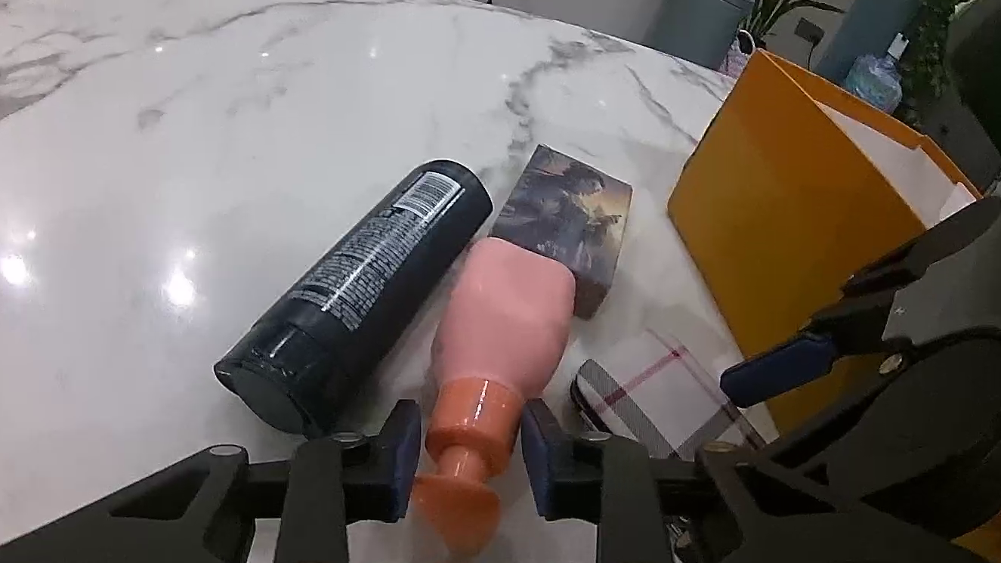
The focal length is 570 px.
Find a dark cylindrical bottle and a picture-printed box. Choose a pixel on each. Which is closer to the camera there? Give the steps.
Dark cylindrical bottle: pixel (362, 290), depth ≈ 17.9 cm
Picture-printed box: pixel (573, 222), depth ≈ 25.0 cm
Depths: 17.9 < 25.0
Closer to the camera: dark cylindrical bottle
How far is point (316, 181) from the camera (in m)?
0.255
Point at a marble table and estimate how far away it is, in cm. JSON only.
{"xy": [173, 116], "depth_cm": 26.0}
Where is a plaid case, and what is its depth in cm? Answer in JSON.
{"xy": [649, 388], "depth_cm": 19.8}
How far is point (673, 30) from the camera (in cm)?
154.4
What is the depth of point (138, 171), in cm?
22.6
